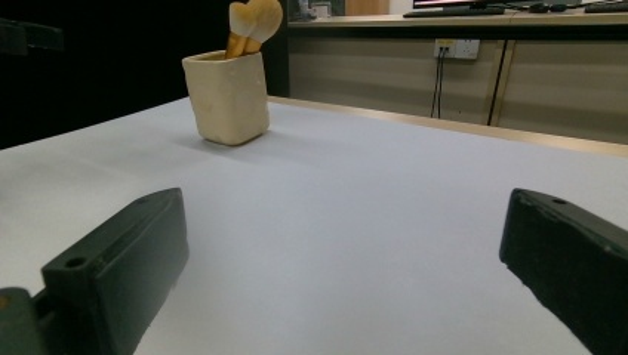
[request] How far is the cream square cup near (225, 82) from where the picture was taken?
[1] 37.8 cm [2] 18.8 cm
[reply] 1
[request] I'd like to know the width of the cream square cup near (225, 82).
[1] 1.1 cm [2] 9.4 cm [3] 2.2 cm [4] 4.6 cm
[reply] 2
